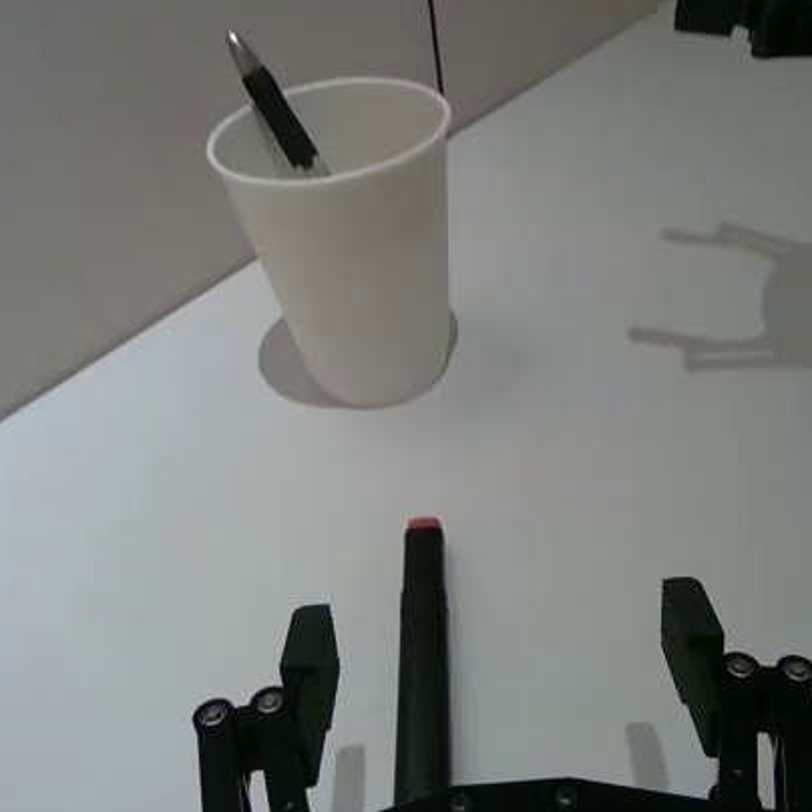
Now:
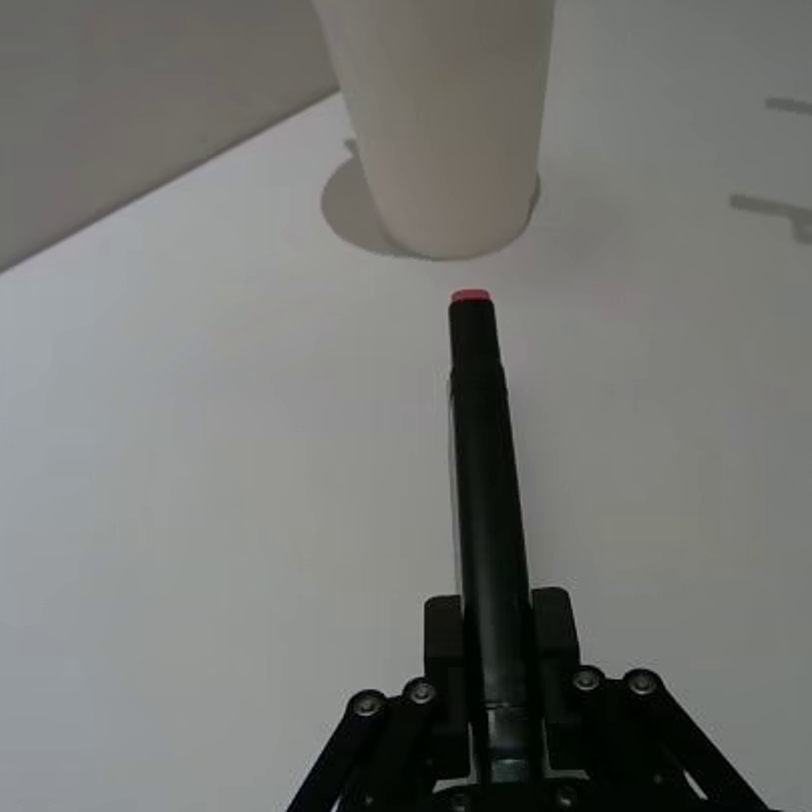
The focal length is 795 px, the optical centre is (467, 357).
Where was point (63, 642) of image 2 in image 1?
out of view
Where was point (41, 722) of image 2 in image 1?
out of view
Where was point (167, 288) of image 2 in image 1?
[117, 454]
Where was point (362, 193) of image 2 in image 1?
[297, 348]
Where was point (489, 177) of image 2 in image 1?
[403, 339]
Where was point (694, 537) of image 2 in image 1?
[598, 663]
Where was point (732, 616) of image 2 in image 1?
[633, 736]
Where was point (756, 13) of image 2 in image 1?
[652, 148]
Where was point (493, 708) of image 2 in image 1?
out of view
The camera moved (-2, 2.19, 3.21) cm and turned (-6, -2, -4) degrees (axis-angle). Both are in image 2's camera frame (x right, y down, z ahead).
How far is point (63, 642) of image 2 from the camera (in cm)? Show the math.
In image 1: out of view, so can't triangulate
Depth by eye ≈ 20.0 cm
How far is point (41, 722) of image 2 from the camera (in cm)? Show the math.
In image 1: out of view, so can't triangulate
Depth by eye ≈ 18.7 cm
